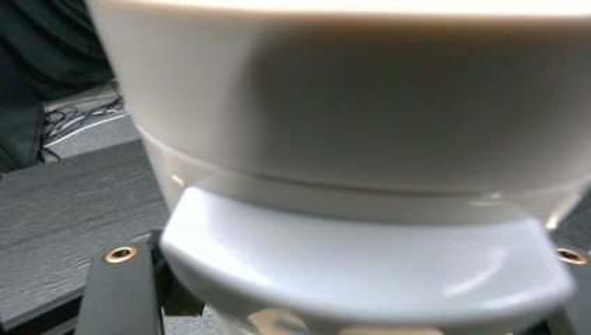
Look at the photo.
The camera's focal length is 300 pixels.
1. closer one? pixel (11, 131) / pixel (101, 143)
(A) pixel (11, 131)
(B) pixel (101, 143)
A
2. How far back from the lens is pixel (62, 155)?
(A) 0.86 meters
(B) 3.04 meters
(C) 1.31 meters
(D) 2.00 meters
C
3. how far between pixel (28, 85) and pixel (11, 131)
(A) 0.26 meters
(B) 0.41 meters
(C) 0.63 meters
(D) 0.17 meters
B
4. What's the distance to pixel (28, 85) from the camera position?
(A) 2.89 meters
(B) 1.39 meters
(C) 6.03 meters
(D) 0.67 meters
B
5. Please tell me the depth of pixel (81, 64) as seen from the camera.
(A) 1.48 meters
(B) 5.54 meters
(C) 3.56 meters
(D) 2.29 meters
A
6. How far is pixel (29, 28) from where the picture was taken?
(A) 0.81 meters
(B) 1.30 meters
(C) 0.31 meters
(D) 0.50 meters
B
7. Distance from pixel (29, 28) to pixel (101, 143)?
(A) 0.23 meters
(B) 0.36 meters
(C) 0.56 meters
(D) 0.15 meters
C
